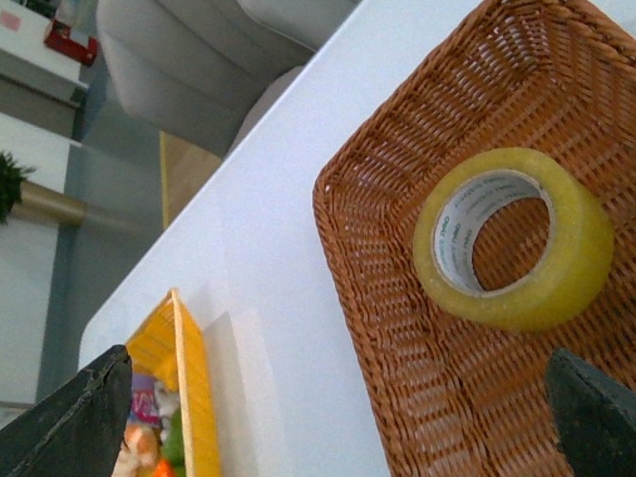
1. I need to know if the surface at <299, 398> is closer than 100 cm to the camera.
yes
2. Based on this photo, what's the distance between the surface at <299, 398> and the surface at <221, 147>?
105.2 cm
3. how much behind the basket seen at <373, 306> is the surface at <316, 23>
50.4 cm
